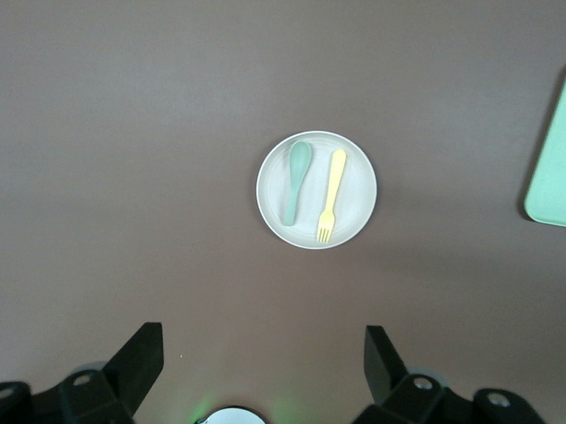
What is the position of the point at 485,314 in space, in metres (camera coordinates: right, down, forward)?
(0.368, 0.182, 0.624)

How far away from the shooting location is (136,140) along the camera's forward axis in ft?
1.952

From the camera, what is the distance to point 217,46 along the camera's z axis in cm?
55.7

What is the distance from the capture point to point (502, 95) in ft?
1.807

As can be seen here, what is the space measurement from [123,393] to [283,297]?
0.534 metres

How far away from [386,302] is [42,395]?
0.596 metres

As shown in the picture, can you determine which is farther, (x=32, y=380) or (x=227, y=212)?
(x=32, y=380)

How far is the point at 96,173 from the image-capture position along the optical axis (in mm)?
610

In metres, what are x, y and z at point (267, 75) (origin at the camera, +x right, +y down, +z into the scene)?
(-0.030, -0.231, 0.563)

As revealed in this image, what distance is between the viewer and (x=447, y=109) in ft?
1.835

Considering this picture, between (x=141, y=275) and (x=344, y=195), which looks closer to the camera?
(x=344, y=195)

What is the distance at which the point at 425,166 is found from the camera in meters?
0.579

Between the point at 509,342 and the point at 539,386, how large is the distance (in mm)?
108

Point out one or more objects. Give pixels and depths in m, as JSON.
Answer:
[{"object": "plate", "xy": [354, 168], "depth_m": 0.582}]

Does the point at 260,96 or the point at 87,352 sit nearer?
the point at 260,96

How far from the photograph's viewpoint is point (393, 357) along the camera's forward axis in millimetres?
122

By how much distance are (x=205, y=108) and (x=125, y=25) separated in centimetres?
18.5

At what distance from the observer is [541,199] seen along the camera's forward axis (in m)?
0.574
